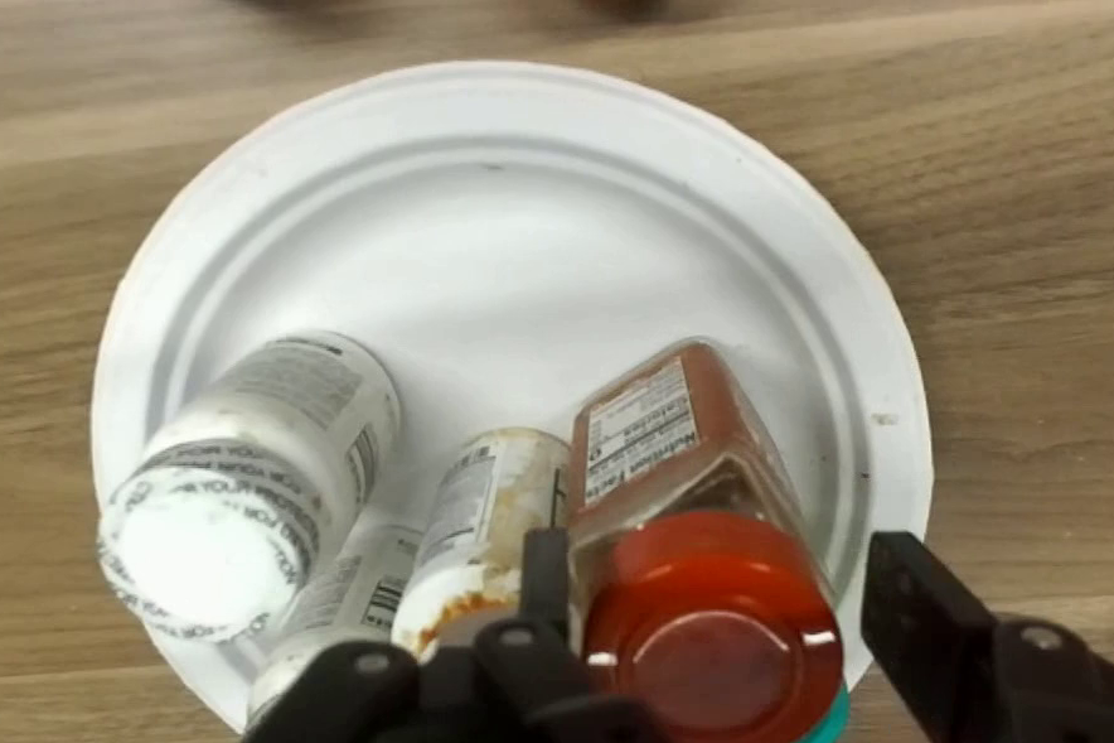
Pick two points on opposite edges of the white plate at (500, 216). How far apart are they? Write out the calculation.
Physical size ≈ 19.3 cm
Edge pixels: (149, 236), (927, 429)
Apparent size = sqrt((927 - 149)^2 + (429 - 236)^2) = 802 px
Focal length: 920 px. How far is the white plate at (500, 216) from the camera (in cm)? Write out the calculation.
Distance from the camera = focal length * physical size / apparent size = 920 * 19.3 / 802 = 22.1 cm
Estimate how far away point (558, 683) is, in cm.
11.2
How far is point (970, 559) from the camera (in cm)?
26.3
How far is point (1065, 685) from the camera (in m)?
0.11
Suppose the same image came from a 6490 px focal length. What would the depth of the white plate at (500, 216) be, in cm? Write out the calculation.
Distance from the camera = focal length * physical size / apparent size = 6490 * 19.3 / 802 = 156.2 cm
